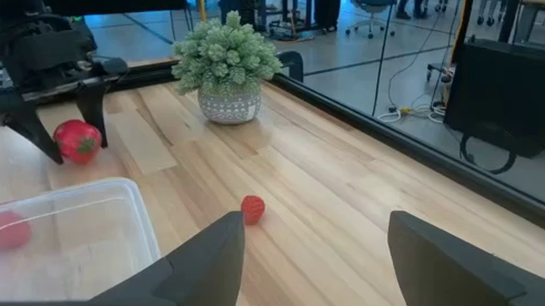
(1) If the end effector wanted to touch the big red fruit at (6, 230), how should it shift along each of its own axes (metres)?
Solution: Left 0.234 metres, then down 0.094 metres, then forward 0.148 metres.
